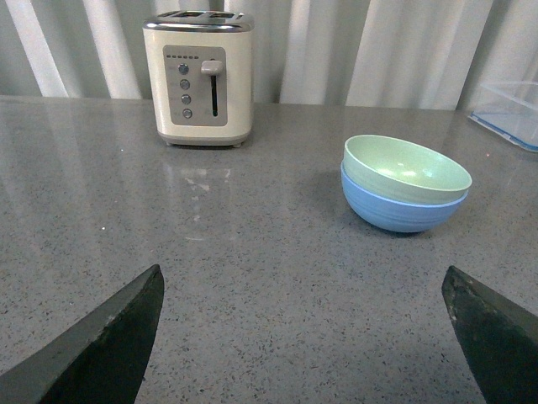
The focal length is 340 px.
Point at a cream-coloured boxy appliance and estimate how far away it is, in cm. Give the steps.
Pixel: (198, 50)
Edges: (151, 78), (252, 78)
Span in pixels = 252 - 151 = 101 px
Actual span ≈ 14.4 cm
Depth = focal length * actual span / span in pixels = 340 * 14.4 / 101 = 48.5 cm
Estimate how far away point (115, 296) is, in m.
0.083
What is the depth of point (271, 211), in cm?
39.7
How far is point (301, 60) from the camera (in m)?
0.722
